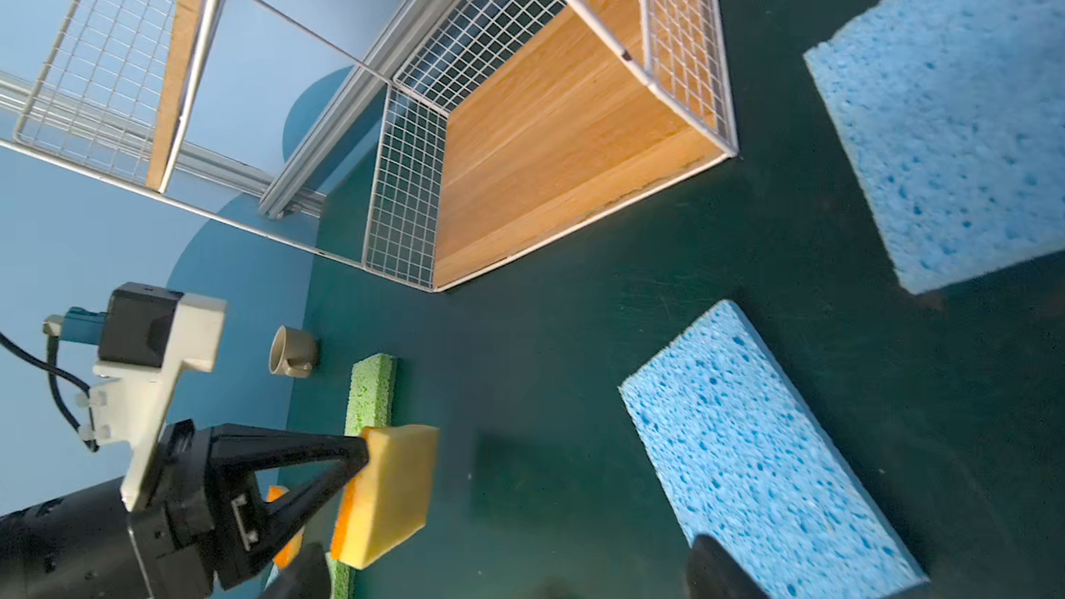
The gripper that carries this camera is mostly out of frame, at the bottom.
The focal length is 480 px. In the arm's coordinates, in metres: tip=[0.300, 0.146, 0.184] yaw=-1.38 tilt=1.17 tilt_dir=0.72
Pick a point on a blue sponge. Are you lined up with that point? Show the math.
Blue sponge: pixel (1008, 131)
Spot straight below the gripper: (806, 549)
Gap right in the image ~ 0.100 m
Gap up in the image ~ 0.123 m
Image right, in the arm's axes = (cos(yaw), sin(yaw)) = (cos(-1.38), sin(-1.38)) = (0.190, -0.982)
Image up, in the arm's axes = (-sin(yaw), cos(yaw)) = (0.982, 0.190)
Move = gap right * image right + gap up * image up = 0.100 * (0.190, -0.982) + 0.123 * (0.982, 0.190) = (0.140, -0.075) m
New position = tip + move = (0.300, 0.146) + (0.140, -0.075) = (0.440, 0.071) m
Length of the move = sqrt(0.140**2 + (-0.075)**2) = 0.159 m
Lined up (within 0.02 m)? 0.159 >= 0.02, so no
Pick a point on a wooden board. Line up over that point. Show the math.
Wooden board: pixel (562, 137)
Spot straight below the gripper: (806, 549)
Gap right in the image ~ -0.099 m
Gap up in the image ~ 0.262 m
Image right, in the arm's axes = (cos(yaw), sin(yaw)) = (cos(-1.38), sin(-1.38)) = (0.190, -0.982)
Image up, in the arm's axes = (-sin(yaw), cos(yaw)) = (0.982, 0.190)
Move = gap right * image right + gap up * image up = -0.099 * (0.190, -0.982) + 0.262 * (0.982, 0.190) = (0.238, 0.147) m
New position = tip + move = (0.300, 0.146) + (0.238, 0.147) = (0.538, 0.293) m
Length of the move = sqrt(0.238**2 + 0.147**2) = 0.280 m
Lined up before the move (within 0.02 m)? 0.280 >= 0.02, so no
